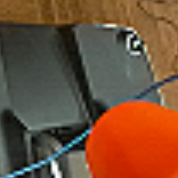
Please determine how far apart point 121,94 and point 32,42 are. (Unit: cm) 23.7
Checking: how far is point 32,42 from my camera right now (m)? 0.653
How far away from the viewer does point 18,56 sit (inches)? 24.5
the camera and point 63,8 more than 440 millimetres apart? yes
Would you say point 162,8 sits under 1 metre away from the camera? no
